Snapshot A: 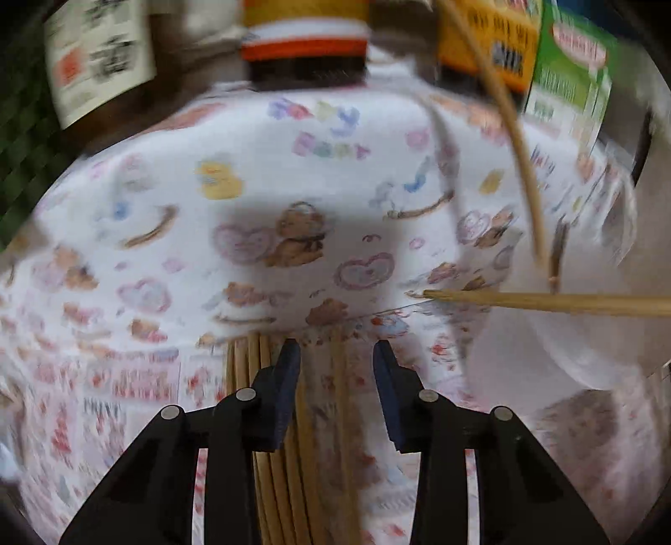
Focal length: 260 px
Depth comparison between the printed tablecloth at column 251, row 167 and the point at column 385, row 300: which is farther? point at column 385, row 300
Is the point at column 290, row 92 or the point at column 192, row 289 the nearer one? point at column 290, row 92
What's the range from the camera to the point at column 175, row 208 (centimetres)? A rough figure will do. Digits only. 9
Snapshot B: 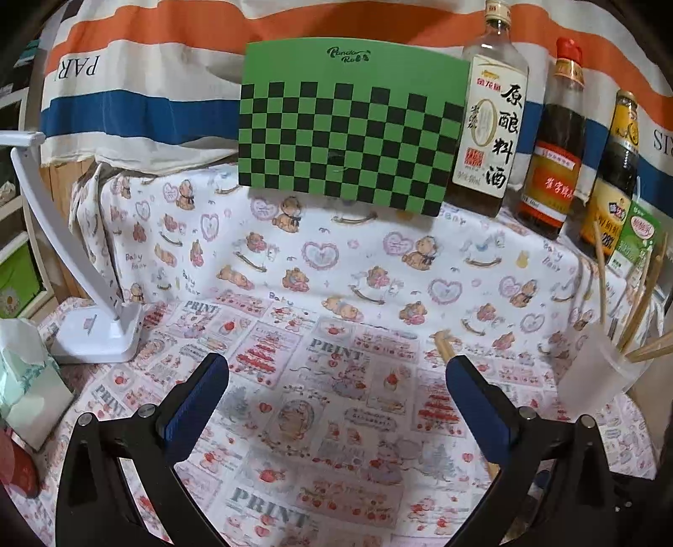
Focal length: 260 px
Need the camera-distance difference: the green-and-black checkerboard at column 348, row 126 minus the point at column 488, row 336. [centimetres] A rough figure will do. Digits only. -10
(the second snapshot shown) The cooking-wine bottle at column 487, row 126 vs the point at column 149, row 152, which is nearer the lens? cooking-wine bottle at column 487, row 126
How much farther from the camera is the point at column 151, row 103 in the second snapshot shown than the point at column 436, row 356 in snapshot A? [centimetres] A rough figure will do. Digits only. 4
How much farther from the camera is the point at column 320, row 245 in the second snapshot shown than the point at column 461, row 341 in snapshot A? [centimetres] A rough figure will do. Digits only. 8
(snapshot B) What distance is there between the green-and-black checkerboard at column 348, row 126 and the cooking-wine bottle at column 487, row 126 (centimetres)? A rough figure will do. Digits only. 14
